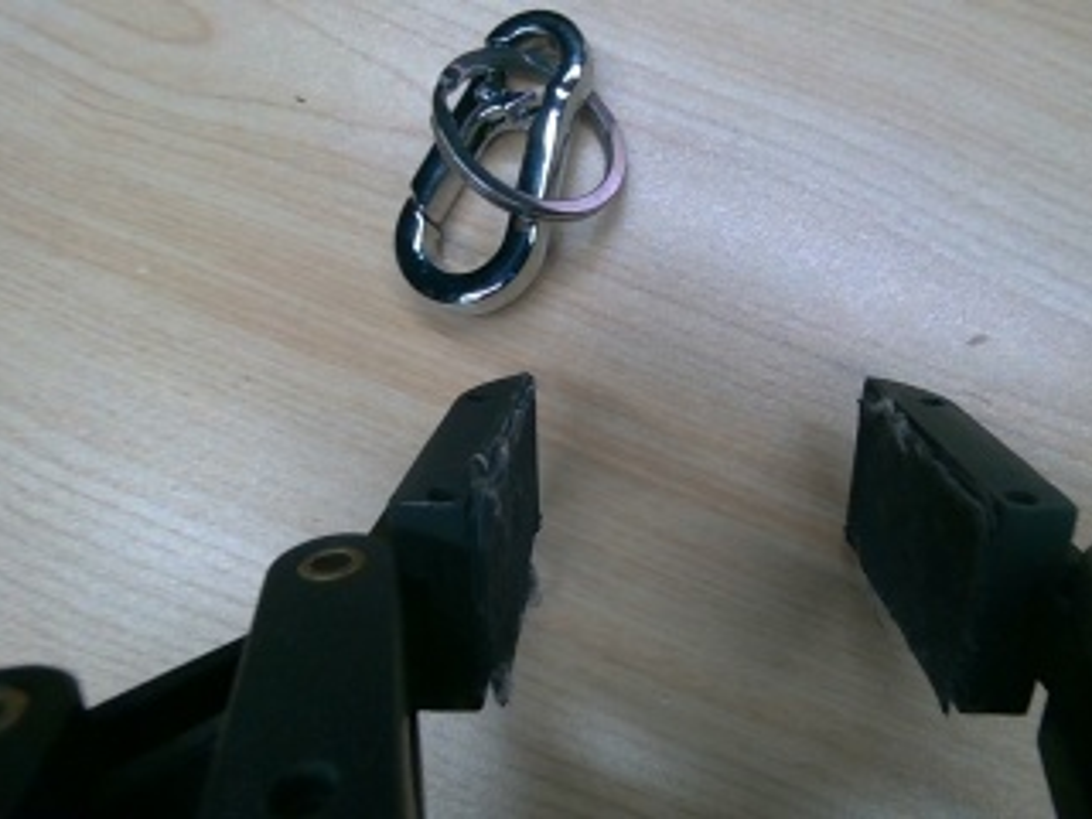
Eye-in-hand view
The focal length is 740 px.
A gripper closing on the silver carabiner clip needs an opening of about 2.3 centimeters.
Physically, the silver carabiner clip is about 4.0 centimeters in length.
